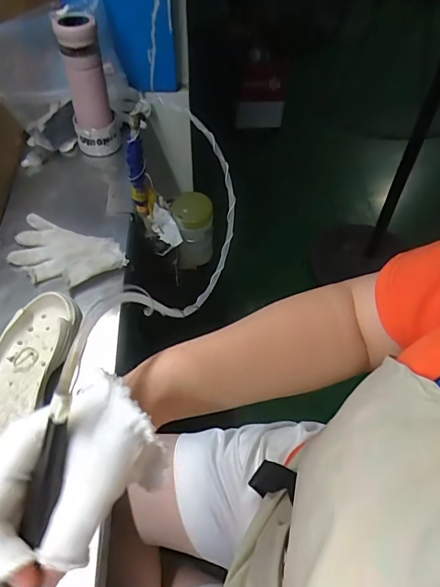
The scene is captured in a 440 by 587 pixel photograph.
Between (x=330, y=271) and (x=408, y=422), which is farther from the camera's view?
(x=330, y=271)

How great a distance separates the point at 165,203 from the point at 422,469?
72.3cm

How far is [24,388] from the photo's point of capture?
53.3cm

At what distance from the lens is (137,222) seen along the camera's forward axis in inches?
31.11

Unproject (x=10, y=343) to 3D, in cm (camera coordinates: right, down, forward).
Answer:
(-27.1, 6.5, 56.3)

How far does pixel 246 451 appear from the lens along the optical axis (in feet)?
1.70

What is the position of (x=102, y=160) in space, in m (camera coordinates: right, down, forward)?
(-0.237, -0.268, 0.872)

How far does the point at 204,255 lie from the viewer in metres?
0.88

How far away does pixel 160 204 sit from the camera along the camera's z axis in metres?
0.84

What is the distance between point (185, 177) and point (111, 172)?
351mm

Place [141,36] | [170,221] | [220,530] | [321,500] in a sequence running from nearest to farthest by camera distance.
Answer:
[321,500] < [220,530] < [170,221] < [141,36]

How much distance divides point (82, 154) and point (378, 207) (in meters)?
2.03

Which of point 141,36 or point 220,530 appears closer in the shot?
point 220,530

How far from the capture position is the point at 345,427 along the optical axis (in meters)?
0.26

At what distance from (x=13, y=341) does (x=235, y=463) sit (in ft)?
1.06

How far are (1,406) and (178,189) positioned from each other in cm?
91.6

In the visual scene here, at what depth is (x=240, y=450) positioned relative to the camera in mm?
528

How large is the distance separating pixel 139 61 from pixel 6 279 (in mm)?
604

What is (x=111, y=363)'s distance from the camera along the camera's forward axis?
59.8cm

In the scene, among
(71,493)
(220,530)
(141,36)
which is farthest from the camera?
(141,36)

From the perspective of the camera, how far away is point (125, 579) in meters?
0.53

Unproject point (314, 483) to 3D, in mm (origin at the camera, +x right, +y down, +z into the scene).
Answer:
(59, 119, 272)

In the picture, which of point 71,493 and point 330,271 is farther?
point 330,271
